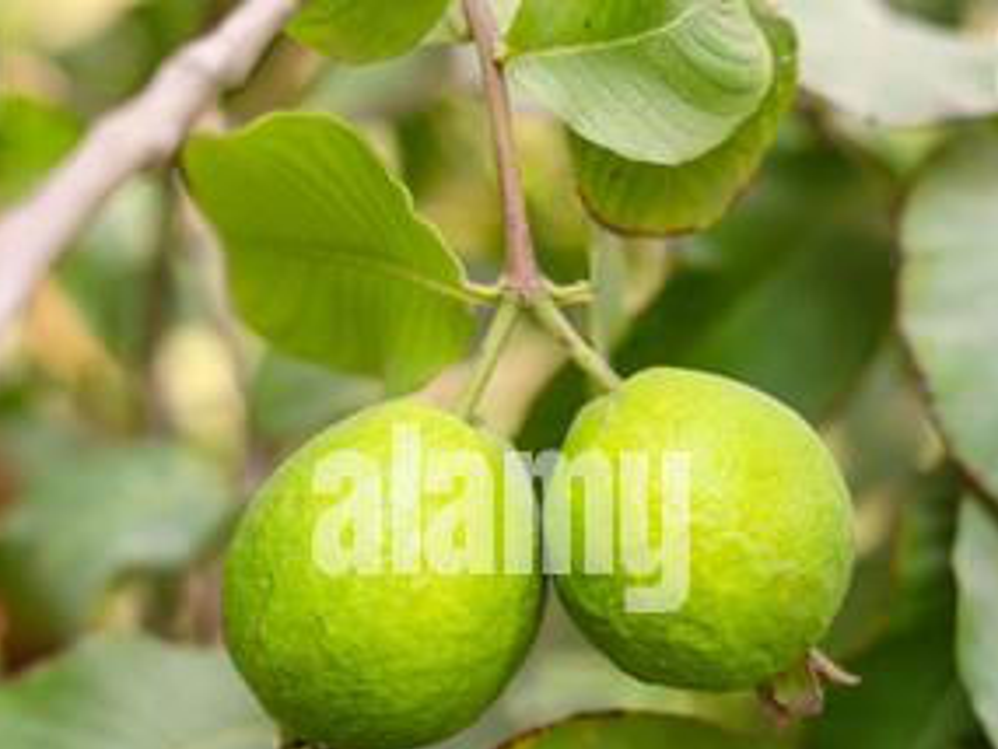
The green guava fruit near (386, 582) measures six centimetres across.
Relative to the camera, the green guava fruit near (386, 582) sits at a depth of fifty-five centimetres.
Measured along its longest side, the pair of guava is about eleven centimetres.
